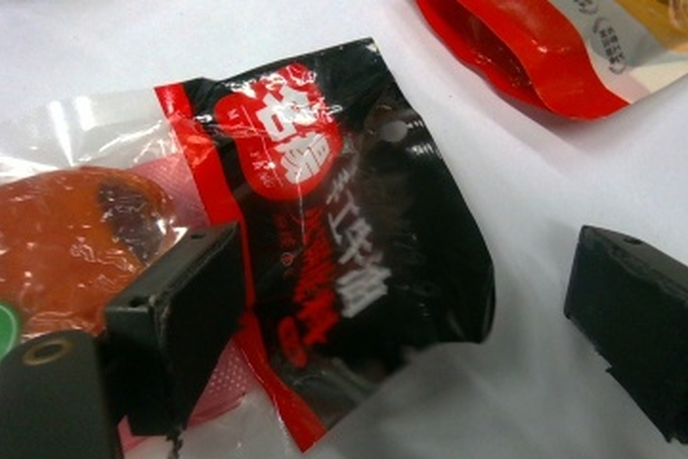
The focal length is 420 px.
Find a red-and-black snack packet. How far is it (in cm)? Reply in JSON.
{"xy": [312, 153], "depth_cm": 10.6}
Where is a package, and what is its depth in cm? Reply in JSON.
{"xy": [578, 56], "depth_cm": 11.6}
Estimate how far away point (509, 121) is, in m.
0.127
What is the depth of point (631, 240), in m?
0.083
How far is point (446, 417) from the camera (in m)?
0.091
